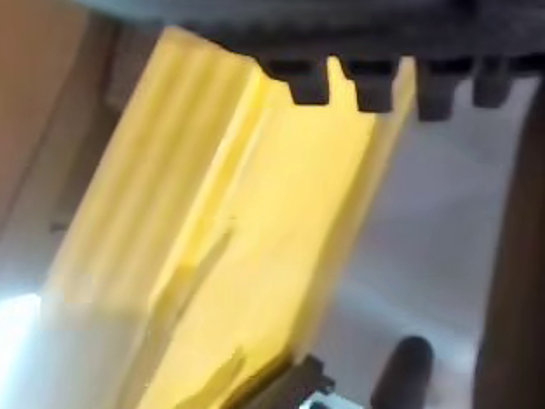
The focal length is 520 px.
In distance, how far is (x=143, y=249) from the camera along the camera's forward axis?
0.21 m

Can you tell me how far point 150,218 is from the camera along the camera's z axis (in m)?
0.21

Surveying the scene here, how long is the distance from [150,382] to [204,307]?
0.03 meters

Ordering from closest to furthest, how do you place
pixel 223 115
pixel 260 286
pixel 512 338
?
1. pixel 512 338
2. pixel 223 115
3. pixel 260 286

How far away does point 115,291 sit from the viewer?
0.695 feet

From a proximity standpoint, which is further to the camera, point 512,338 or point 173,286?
point 173,286

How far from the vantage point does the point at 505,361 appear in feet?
0.21

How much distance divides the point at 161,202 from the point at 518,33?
0.16m

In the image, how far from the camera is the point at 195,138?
0.20 meters

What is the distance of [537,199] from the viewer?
0.181 ft

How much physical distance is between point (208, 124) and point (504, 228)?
145 millimetres

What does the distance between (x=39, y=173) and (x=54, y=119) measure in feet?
0.15

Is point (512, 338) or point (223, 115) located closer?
point (512, 338)

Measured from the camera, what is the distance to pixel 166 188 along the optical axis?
0.20m

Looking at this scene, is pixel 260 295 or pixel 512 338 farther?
pixel 260 295

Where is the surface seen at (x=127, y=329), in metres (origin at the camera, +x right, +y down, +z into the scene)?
(-0.050, 0.045, 0.211)

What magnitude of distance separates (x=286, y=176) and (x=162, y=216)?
7.5 centimetres

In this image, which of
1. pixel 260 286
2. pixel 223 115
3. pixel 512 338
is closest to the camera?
pixel 512 338

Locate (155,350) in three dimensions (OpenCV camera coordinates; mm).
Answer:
(-42, 55, 222)

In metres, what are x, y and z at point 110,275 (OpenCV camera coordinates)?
(-0.056, 0.025, 0.212)

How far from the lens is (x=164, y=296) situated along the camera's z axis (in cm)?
21.1

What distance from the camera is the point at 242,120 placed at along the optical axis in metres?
0.20

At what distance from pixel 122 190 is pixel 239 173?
0.04m
